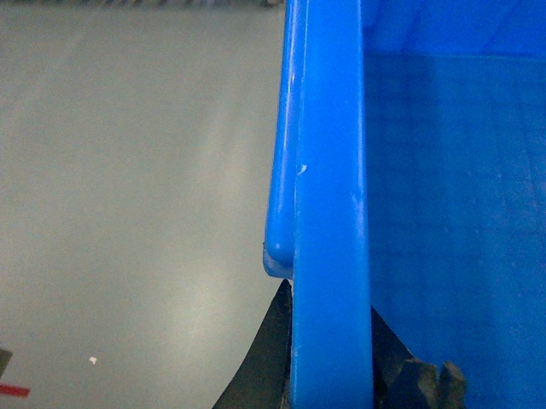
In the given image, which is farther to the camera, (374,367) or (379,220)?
(379,220)

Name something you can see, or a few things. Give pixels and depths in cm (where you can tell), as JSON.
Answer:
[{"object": "pale grey floor", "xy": [129, 214]}, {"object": "box", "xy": [328, 214], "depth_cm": 6.6}]

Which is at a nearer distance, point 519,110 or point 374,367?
point 374,367

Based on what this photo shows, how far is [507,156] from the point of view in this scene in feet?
0.810

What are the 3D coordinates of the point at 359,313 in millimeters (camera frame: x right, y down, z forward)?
(14, 19, 62)

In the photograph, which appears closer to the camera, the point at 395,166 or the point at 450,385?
the point at 450,385

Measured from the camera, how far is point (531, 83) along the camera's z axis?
0.901 ft

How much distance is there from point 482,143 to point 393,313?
0.443 ft

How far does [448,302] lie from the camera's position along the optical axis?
219mm

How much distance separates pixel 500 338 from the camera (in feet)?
0.722

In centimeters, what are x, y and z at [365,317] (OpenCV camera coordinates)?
(1.6, 1.9, 6.2)

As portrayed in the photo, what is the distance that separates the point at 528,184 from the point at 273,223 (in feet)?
0.848

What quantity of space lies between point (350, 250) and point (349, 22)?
55 mm

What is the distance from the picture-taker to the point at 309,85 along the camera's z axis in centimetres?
7.7

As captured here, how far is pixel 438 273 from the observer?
215 mm

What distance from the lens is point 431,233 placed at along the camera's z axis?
0.216 metres

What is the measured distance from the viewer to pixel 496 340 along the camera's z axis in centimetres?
22.0

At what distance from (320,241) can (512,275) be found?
230mm
